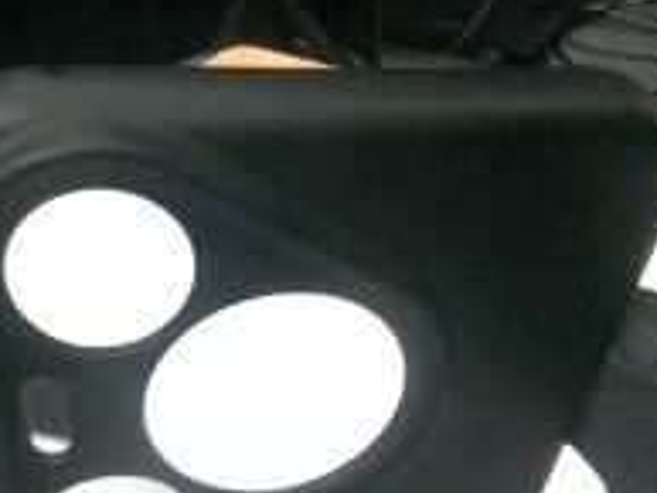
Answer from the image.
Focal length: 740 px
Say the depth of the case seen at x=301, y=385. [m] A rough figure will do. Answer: 0.08 m
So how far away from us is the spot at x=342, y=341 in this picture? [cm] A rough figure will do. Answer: 8 cm
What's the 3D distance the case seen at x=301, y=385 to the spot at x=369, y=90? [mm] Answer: 31 mm
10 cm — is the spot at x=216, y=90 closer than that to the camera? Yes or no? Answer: yes
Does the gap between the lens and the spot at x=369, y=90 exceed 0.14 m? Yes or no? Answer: no
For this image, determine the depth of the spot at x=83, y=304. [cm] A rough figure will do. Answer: 7 cm
